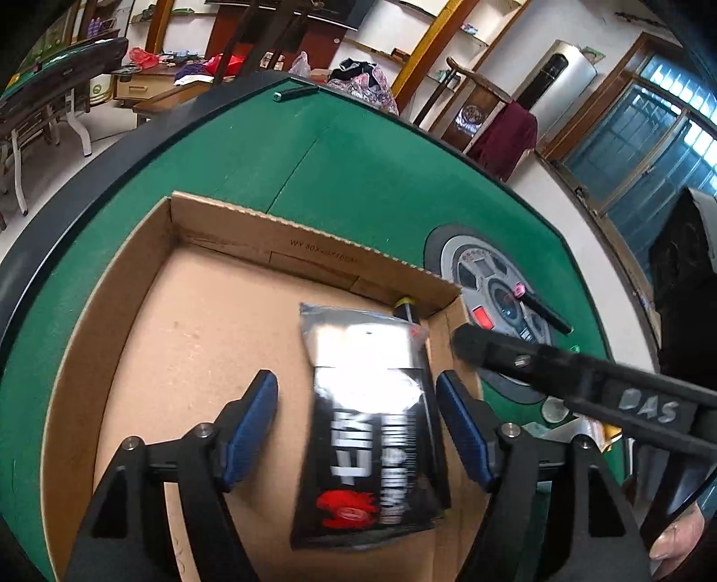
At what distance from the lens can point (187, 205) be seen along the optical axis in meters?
0.125

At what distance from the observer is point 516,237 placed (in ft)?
1.311

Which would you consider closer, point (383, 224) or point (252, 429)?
point (252, 429)

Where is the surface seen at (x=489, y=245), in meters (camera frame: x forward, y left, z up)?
(0.325, -0.172, 0.072)

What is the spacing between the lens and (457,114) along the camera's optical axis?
0.929 meters

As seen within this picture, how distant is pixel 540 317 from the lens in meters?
0.295

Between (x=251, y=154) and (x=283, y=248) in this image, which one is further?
(x=251, y=154)

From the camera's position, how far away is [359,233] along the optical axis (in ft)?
0.727

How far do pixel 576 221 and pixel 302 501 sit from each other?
5.724 feet

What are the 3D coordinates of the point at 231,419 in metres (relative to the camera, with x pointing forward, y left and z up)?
(0.077, 0.041, -0.039)

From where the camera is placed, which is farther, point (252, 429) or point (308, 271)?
point (308, 271)

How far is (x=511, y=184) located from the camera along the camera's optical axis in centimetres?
173.8

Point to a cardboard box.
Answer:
(112, 313)

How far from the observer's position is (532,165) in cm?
156.1

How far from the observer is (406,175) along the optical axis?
32.6cm

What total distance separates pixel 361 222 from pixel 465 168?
15.42 inches

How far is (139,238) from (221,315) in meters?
0.061

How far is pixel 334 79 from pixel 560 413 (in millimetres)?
1949
